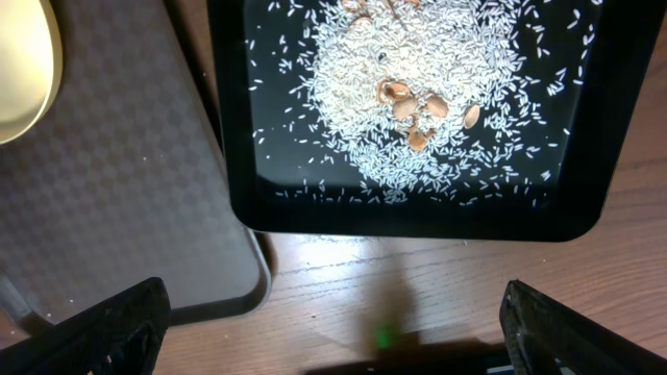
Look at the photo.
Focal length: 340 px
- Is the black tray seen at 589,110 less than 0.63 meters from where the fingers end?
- yep
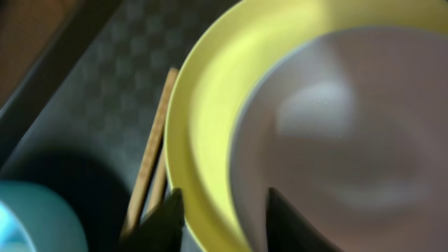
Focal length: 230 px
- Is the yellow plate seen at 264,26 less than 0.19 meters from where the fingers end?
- yep
